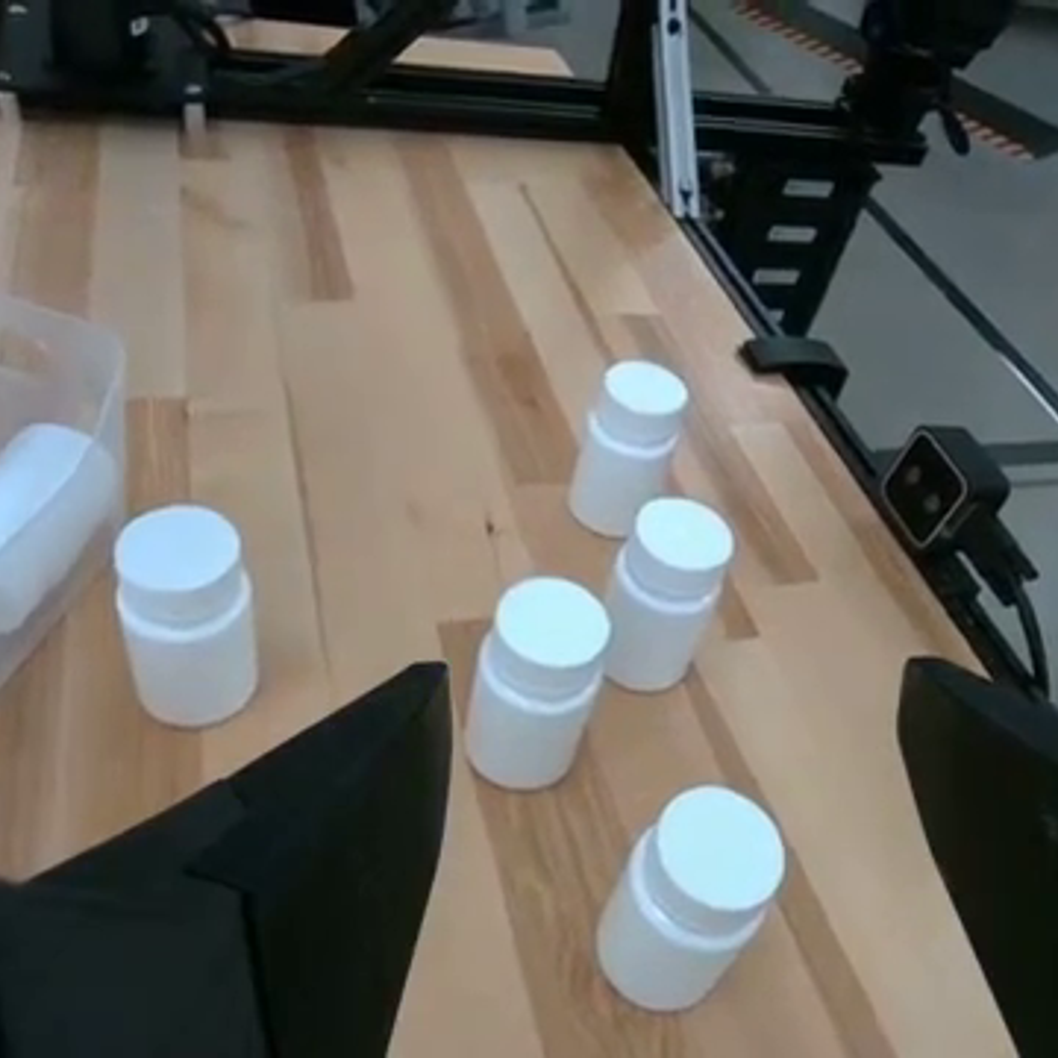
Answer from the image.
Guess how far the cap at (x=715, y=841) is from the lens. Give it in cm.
About 25.3 centimeters from the camera.
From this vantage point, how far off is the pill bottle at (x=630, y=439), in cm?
39.4 centimeters.
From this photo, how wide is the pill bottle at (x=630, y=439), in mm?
38 millimeters or so.
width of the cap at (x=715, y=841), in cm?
Just about 3.5 centimeters.
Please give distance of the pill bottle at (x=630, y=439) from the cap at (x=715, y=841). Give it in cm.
I'd say 18.7 centimeters.
